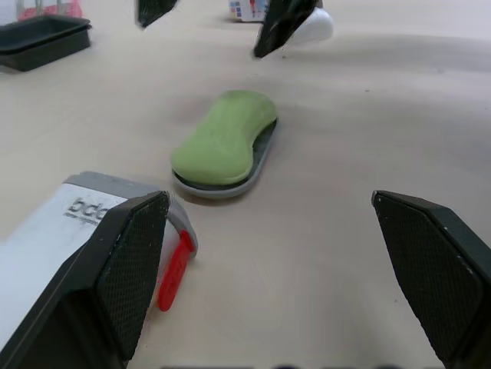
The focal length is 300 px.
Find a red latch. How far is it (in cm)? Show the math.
Location: (176, 268)
Edges: (160, 308), (189, 235)
Apparent span = √((189 − 160)² + (308 − 235)²) = 79 px
Real span ≈ 3.4 cm
Depth = focal length × real span / apparent span = 300 × 3.4 / 79 = 12.9 cm
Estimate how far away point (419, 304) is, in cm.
7.6
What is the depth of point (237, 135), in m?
0.195
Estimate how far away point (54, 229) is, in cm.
13.3
